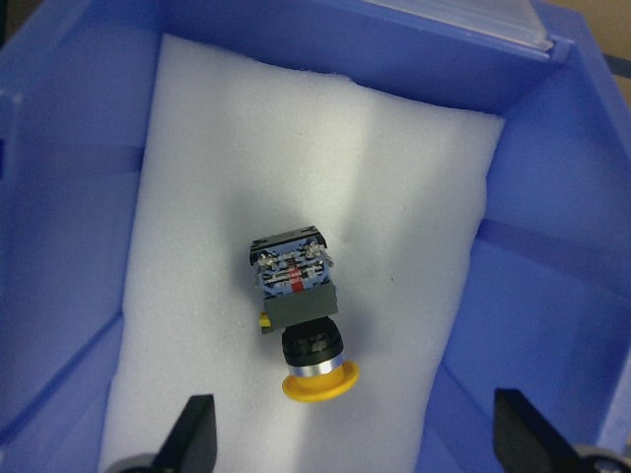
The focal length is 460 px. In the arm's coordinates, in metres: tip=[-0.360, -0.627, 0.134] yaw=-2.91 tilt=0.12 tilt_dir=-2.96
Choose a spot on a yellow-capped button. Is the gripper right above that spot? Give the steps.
Yellow-capped button: pixel (297, 315)
Where the gripper would land: (330, 350)
Gap right in the picture ≈ -0.015 m
Gap up in the picture ≈ 0.018 m
Picture right, in the arm's axes = (cos(yaw), sin(yaw)) = (cos(-2.91), sin(-2.91)) = (-0.973, -0.230)
Picture up, in the arm's axes = (-sin(yaw), cos(yaw)) = (0.230, -0.973)
Move = gap right × picture right + gap up × picture up = -0.015 × (-0.973, -0.230) + 0.018 × (0.230, -0.973) = (0.019, -0.014) m
New position = tip + move = (-0.360, -0.627) + (0.019, -0.014) = (-0.341, -0.641) m
Length of the move = √(0.019² + (-0.014)²) = 0.024 m
Lined up (within 0.02 m)? 0.024 ≥ 0.02, so no
